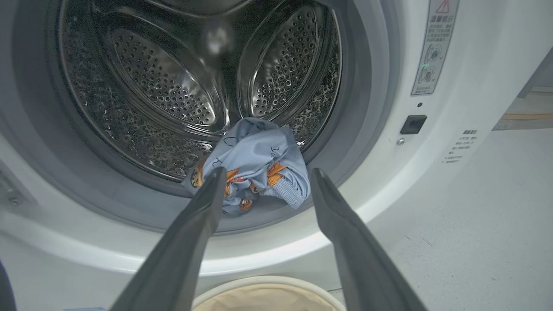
- In the actual world, the point at column 446, row 210 is how far from the point at column 259, row 282? (Unit: m) A rough figure will do.
- 0.75 m.
- Does the point at column 266, row 268 appear deeper in the image than the point at column 446, row 210?
- No.
- The point at column 276, row 213 — depth? (Unit: m) A rough figure will do.
- 0.29 m.
- Need the camera-distance difference: the point at column 259, row 282 minus the point at column 91, row 220. (Unit: m) A rough figure will do.
- 0.12 m.
- How far from the point at column 105, row 181 is the point at column 276, row 213? (Unit: m) A rough figure will do.
- 0.20 m.
- what depth is the point at column 105, row 181 at
(Unit: m) A rough figure will do.
- 0.22 m.
